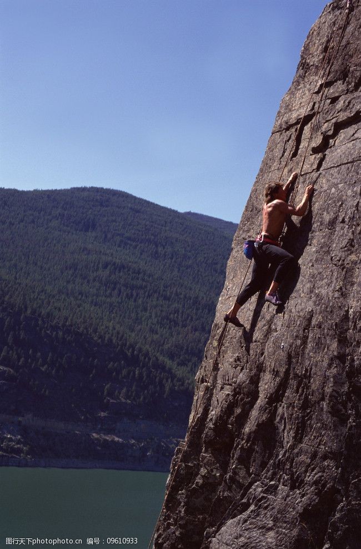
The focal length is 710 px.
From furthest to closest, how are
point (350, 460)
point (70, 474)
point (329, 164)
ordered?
point (70, 474) → point (329, 164) → point (350, 460)

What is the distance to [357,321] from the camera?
8312 millimetres

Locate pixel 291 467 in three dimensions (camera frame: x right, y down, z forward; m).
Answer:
(1.34, 2.33, 8.51)

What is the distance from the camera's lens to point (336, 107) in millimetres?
10023

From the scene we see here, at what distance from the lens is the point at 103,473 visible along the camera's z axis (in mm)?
71938

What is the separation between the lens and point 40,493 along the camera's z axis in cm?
5059

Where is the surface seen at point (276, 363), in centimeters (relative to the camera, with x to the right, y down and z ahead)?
(125, 115, 912)

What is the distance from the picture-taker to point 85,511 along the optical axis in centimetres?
4466

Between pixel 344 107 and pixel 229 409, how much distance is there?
4.50 meters

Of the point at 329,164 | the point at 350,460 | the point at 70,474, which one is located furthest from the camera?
the point at 70,474

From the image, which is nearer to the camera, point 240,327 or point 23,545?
point 240,327

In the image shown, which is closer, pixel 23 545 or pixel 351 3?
pixel 351 3

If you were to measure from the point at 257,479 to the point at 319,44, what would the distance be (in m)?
6.58

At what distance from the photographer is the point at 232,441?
9.59 m

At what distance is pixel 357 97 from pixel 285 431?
15.2 ft

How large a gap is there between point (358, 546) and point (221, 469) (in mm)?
2249

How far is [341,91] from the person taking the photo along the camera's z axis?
10055mm

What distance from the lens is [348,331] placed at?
8.39 metres

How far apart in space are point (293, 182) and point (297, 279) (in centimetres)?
167

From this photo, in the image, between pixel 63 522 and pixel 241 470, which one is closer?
pixel 241 470

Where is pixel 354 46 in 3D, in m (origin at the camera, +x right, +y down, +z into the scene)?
(2.50, -3.27, 10.12)

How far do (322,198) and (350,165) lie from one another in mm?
563

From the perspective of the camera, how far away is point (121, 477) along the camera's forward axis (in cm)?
7031
